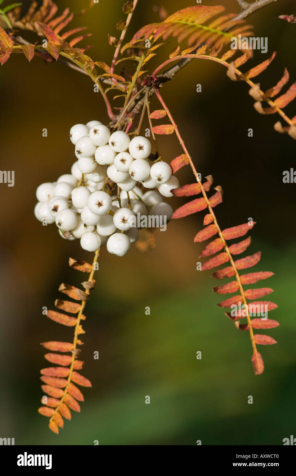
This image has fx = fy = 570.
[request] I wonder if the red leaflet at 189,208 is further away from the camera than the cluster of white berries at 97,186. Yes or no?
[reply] no
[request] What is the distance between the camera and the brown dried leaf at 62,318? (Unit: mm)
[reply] 277 millimeters
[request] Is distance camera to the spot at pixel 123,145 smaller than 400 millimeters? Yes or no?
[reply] yes
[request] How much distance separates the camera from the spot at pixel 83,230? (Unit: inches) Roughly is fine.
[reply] 11 inches
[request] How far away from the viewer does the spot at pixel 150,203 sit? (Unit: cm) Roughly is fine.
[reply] 30 centimeters
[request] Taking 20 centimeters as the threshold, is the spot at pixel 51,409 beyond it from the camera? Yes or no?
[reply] yes
